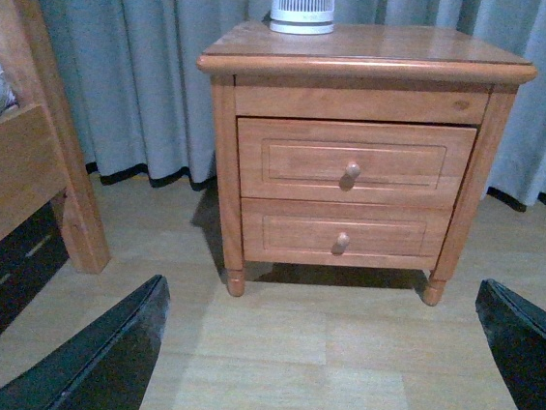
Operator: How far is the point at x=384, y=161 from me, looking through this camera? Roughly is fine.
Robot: Around 59 centimetres.
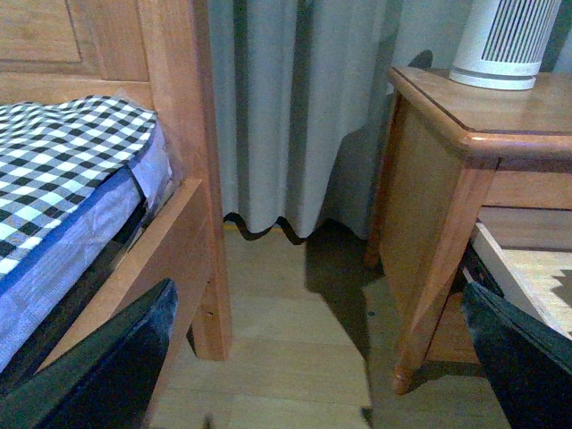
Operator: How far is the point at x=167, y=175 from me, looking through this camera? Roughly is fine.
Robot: Around 41 centimetres.
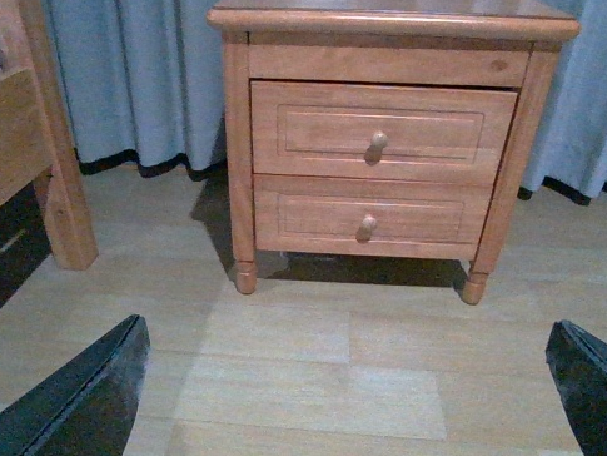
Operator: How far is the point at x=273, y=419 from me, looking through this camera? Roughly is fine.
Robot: Around 68 centimetres.
